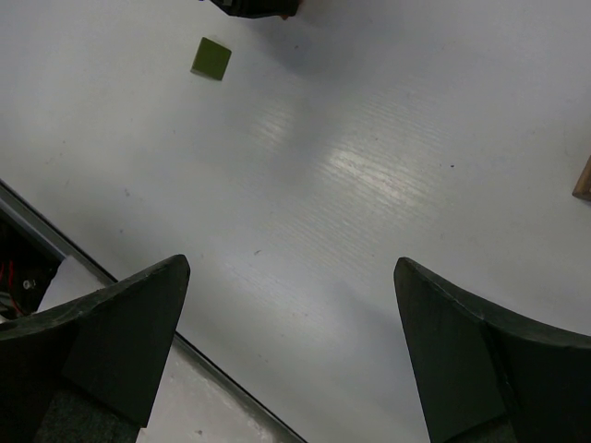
The true width of the green block at (212, 59) is 3 cm.
